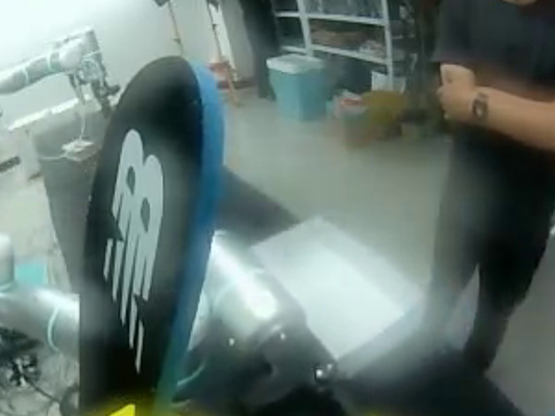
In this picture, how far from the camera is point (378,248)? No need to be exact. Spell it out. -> Eight feet
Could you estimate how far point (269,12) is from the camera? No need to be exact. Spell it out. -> Fifteen feet
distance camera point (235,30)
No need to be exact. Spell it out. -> Sixteen feet
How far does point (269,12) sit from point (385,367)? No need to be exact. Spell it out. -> Fifteen feet
